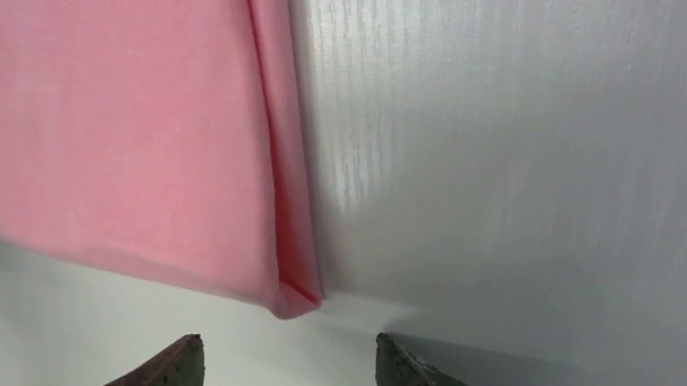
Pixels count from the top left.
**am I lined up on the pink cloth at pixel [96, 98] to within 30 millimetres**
No.

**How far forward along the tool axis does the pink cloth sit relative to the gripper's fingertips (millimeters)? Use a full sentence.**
In the pointing direction, the distance still to close between the jaws and the pink cloth is 69 millimetres.

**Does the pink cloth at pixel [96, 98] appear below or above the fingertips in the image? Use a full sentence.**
In the image, the pink cloth at pixel [96, 98] is above the fingertips.

